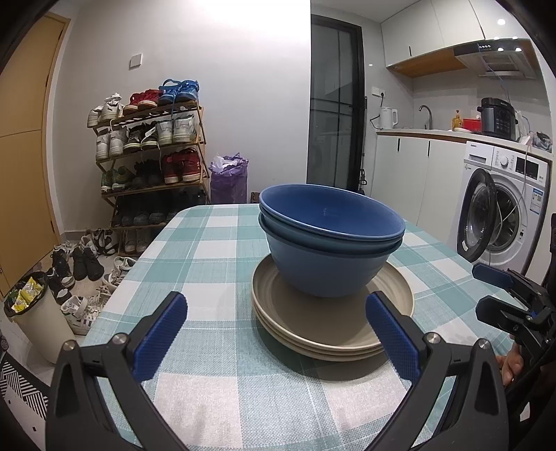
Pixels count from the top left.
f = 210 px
Give me the direct distance from the surface at <305, 253> to the beige plates @ <313, 333>. Round it. 9 cm.
Of the beige plates @ <313, 333> and the surface at <254, 163>, which one is farther from the camera? The surface at <254, 163>.
please estimate depth for the surface at <446, 301>
Round it. 24 cm.
Need the closer of the surface at <344, 102> and the surface at <419, 241> to the camera. The surface at <419, 241>.
For the log: distance between the surface at <432, 187> and the surface at <217, 118>? Round it. 158 cm.
How far is the surface at <446, 301> from the surface at <254, 163>? Round it. 125 cm.
The surface at <432, 187> closer than 50 cm to the lens? Nope.
Tell me the distance from the camera to the surface at <305, 253>. Round it. 18 cm.
